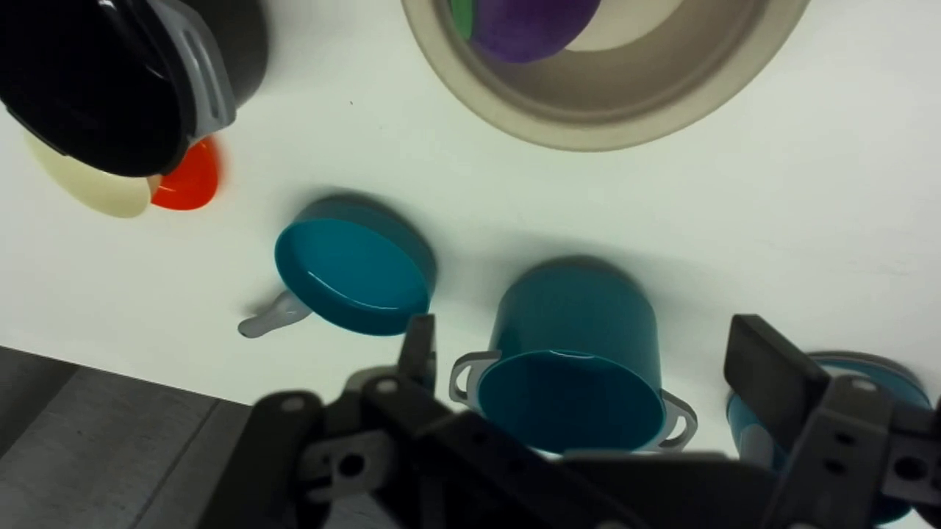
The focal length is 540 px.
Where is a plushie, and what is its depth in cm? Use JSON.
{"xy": [532, 29], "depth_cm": 19.7}
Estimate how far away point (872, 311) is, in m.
0.334
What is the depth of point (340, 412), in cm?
11.5
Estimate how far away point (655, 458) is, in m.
0.096
